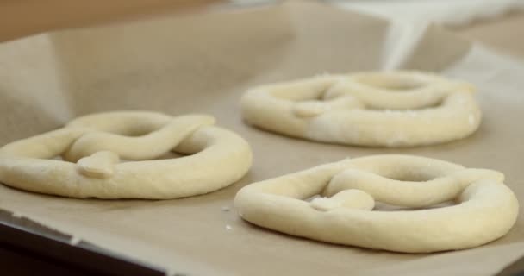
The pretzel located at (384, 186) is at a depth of 592 millimeters.
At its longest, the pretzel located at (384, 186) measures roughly 135 millimeters.
